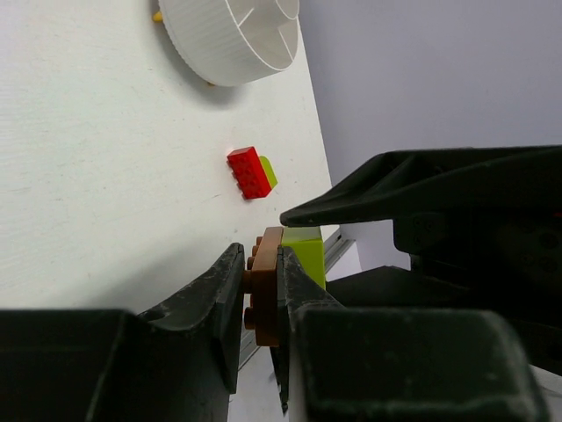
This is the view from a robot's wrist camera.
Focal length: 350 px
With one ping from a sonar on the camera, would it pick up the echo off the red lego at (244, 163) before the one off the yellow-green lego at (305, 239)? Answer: no
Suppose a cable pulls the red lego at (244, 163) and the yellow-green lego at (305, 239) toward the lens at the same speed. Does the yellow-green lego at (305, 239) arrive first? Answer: yes
